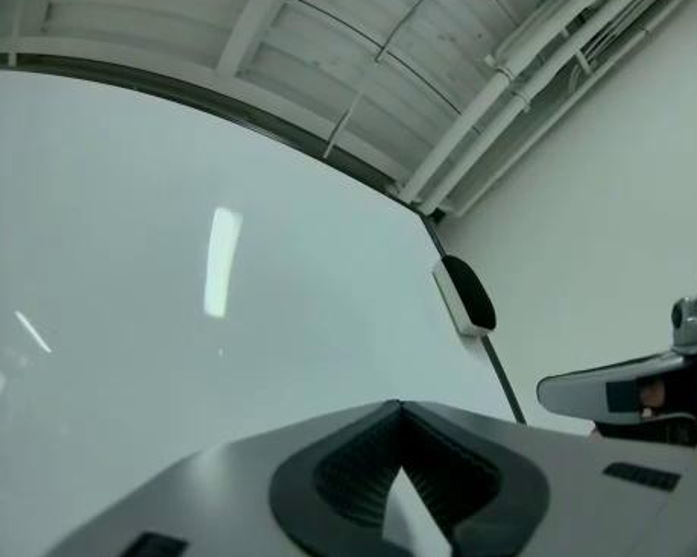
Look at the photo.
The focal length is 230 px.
the surface at 404,276 camera distance - 27.0 cm
the surface at 421,93 z-depth - 120.6 cm
the surface at 600,349 depth from viewpoint - 55.1 cm
direct distance the surface at 574,110–the surface at 404,276 - 175.4 cm
proximity winner the surface at 482,266 vs the surface at 208,140 - the surface at 208,140
